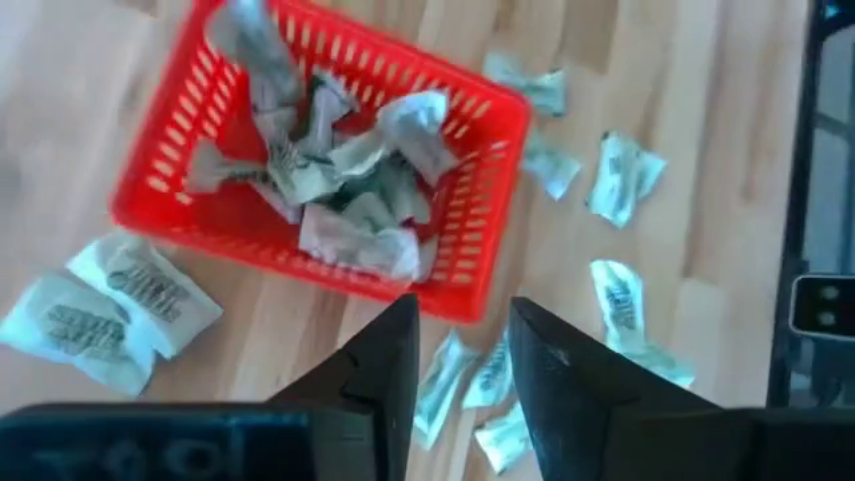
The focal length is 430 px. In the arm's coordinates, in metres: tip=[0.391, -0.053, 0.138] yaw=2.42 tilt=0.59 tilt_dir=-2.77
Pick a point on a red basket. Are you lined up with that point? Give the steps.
Red basket: at (227, 225)
Where the gripper would land: (378, 319)
Error right in the picture: about -0.079 m
Error up in the picture: about 0.046 m
Picture right, in the arm's axes = (cos(yaw), sin(yaw)) = (cos(2.42), sin(2.42)) = (-0.751, 0.661)
Picture up, in the arm's axes = (-sin(yaw), cos(yaw)) = (-0.661, -0.751)
Move = error right * picture right + error up * picture up = -0.079 * (-0.751, 0.661) + 0.046 * (-0.661, -0.751) = (0.029, -0.087) m
Target = tip + move = (0.391, -0.053) + (0.029, -0.087) = (0.420, -0.140) m
Distance to move = sqrt(0.029^2 + (-0.087)^2) = 0.092 m
Lined up (within 0.02 m)? 0.092 >= 0.02, so no
